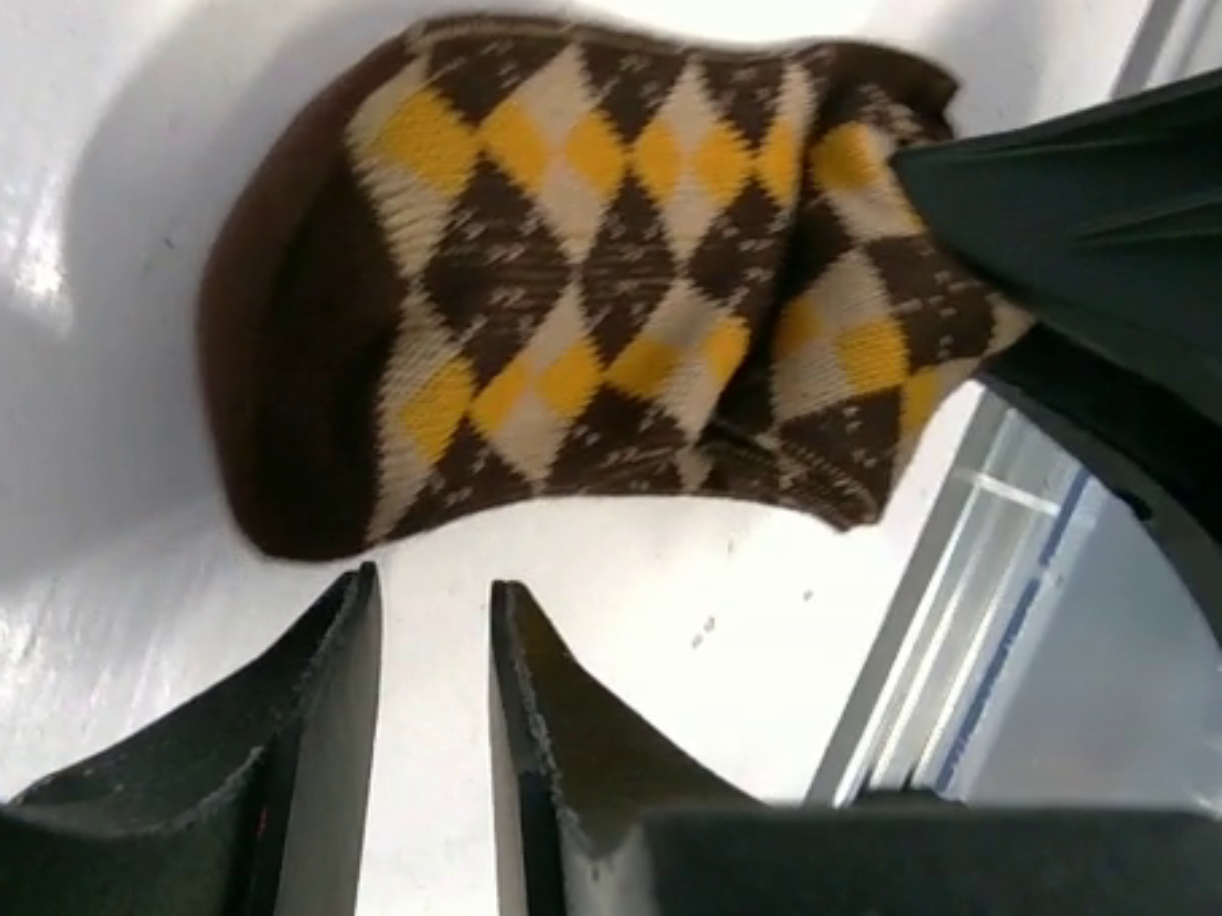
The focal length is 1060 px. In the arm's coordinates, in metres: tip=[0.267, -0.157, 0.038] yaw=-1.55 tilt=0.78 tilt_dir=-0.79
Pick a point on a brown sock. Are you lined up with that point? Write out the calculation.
Brown sock: at (543, 259)
Going straight down, the gripper lands at: (361, 546)
Offset right in the image ≈ 0.031 m
Offset up in the image ≈ 0.042 m
Image right, in the arm's axes = (cos(yaw), sin(yaw)) = (cos(-1.55), sin(-1.55)) = (0.021, -1.000)
Image up, in the arm's axes = (-sin(yaw), cos(yaw)) = (1.000, 0.021)
Move = offset right × image right + offset up × image up = 0.031 × (0.021, -1.000) + 0.042 × (1.000, 0.021) = (0.043, -0.030) m
Target = tip + move = (0.267, -0.157) + (0.043, -0.030) = (0.310, -0.187) m
Length of the move = √(0.043² + (-0.030)²) = 0.052 m
Lined up (within 0.02 m)? 0.052 ≥ 0.02, so no
